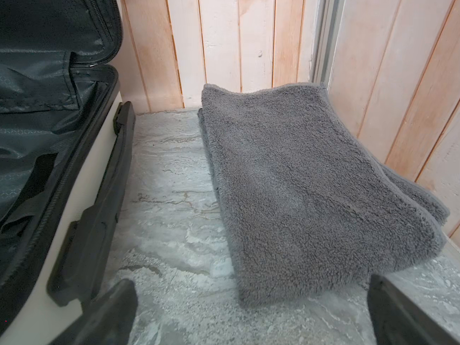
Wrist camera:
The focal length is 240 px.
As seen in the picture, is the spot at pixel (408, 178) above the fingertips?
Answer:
yes
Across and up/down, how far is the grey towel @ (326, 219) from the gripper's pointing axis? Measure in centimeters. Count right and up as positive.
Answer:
7.4, -6.2
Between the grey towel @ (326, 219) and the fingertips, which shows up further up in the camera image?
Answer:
the grey towel @ (326, 219)
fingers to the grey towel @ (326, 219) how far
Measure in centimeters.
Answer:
14.6
